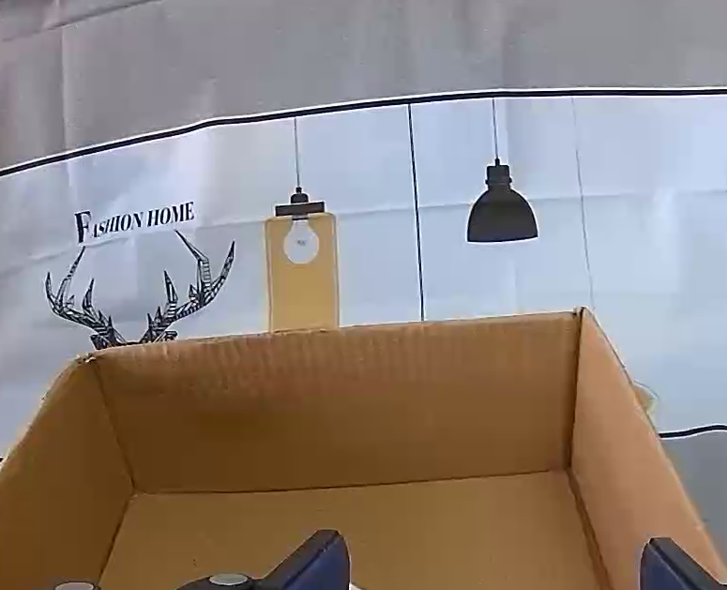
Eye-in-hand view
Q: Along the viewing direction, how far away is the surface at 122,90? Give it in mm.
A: Approx. 598 mm.
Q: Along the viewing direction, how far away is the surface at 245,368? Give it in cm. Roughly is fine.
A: Approx. 37 cm.
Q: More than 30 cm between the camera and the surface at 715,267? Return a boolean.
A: True
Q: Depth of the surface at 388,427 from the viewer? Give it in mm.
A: Approx. 379 mm.
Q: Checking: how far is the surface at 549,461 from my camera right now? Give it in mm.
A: Approx. 383 mm.
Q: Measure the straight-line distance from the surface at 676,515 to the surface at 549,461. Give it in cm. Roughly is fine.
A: Approx. 19 cm.
